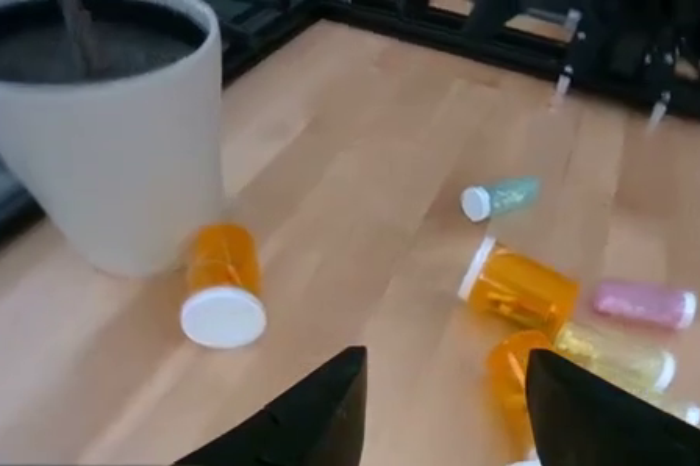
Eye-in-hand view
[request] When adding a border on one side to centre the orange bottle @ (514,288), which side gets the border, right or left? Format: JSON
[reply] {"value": "right"}
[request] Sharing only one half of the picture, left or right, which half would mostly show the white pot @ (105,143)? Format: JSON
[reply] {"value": "left"}
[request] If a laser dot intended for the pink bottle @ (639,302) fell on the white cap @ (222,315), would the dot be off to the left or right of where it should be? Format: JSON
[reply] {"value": "left"}
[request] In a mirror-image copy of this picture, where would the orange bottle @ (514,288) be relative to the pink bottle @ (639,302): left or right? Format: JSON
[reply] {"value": "right"}
